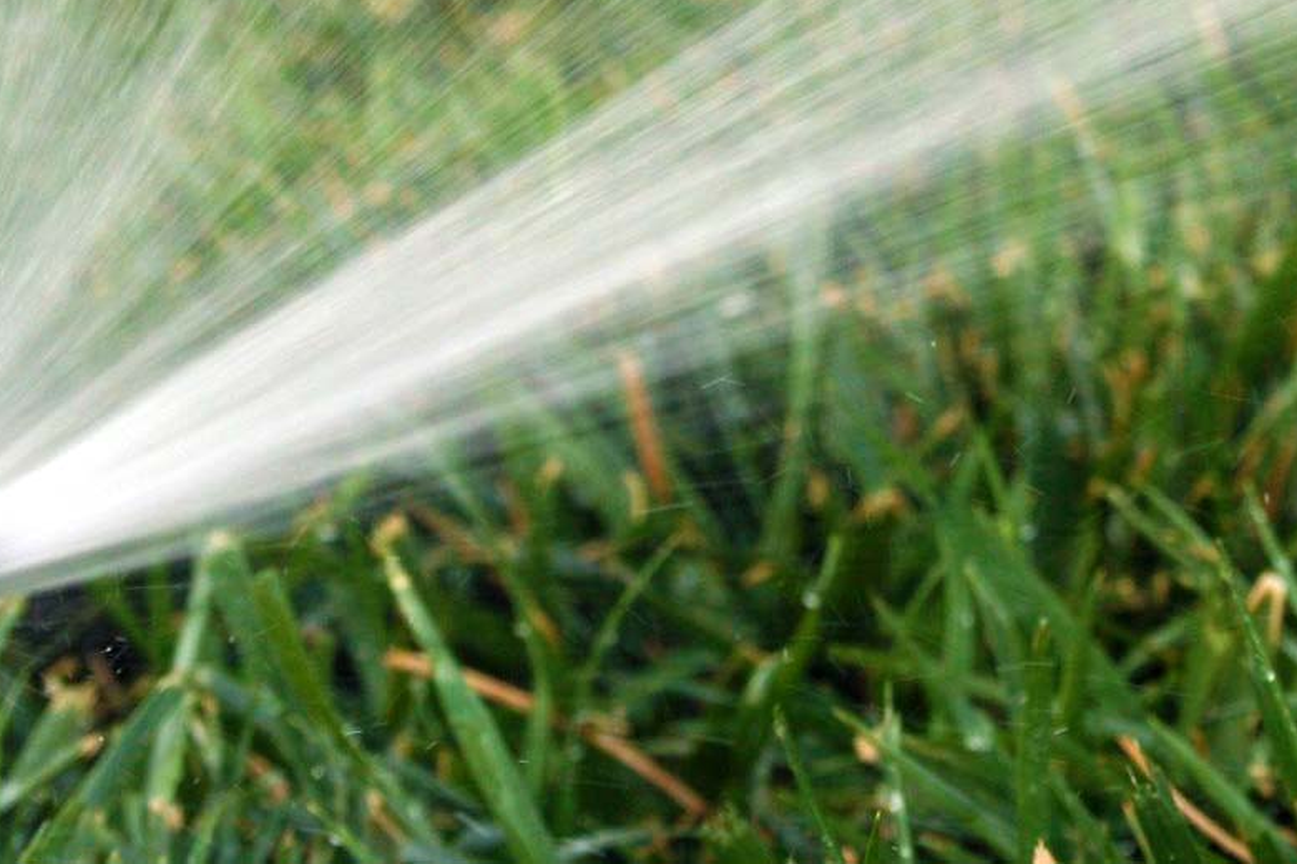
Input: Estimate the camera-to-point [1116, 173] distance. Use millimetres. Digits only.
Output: 471
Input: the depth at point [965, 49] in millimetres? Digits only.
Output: 389
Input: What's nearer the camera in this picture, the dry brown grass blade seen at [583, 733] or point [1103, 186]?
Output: dry brown grass blade seen at [583, 733]
